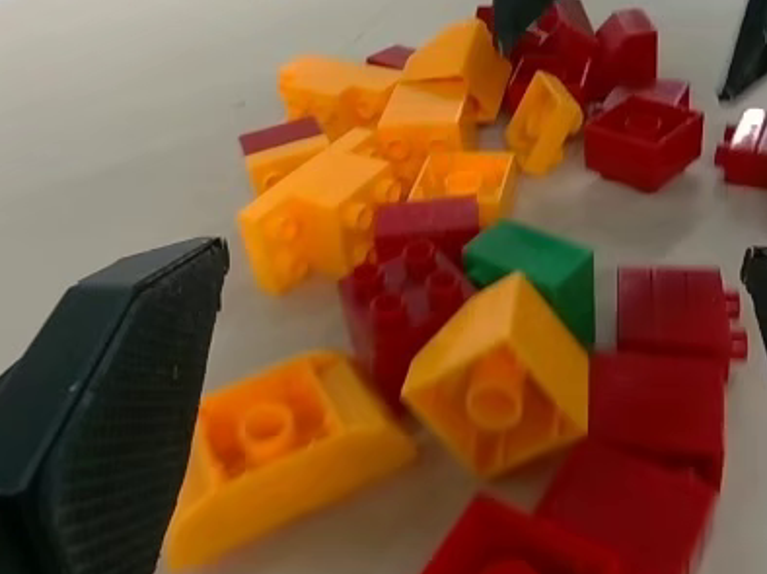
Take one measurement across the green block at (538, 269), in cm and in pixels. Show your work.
Real size ≈ 3.6 cm
Opposite edges: (478, 236), (595, 302)
Apparent size = sqrt((595 - 478)^2 + (302 - 236)^2) = 134 px
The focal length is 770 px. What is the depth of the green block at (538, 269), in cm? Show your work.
Depth = focal length * real size / apparent size = 770 * 3.6 / 134 = 20.7 cm
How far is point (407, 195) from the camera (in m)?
0.27
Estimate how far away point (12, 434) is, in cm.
6.0
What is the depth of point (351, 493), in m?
0.18
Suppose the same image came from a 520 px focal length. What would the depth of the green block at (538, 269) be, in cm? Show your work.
Depth = focal length * real size / apparent size = 520 * 3.6 / 134 = 14.0 cm
